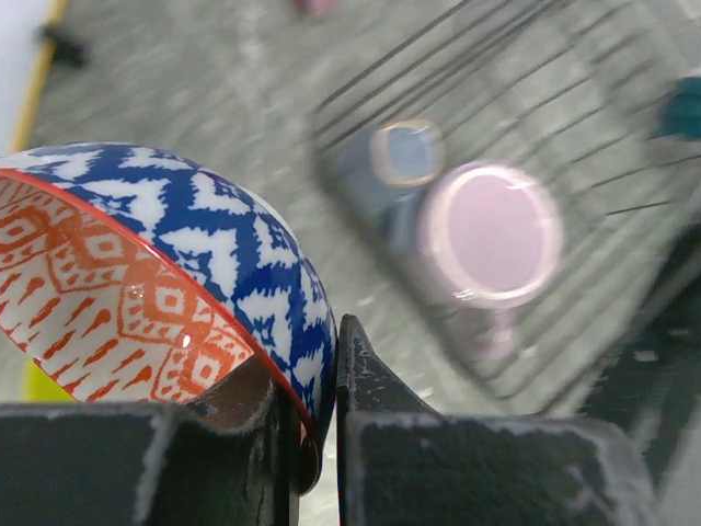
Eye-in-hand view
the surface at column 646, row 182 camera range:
0.48 m
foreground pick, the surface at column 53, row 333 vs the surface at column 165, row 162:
The surface at column 165, row 162
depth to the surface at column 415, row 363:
0.41 m
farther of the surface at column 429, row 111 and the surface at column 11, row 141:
The surface at column 429, row 111
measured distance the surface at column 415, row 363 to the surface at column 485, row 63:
0.29 m
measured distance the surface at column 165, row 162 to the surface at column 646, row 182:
0.52 m
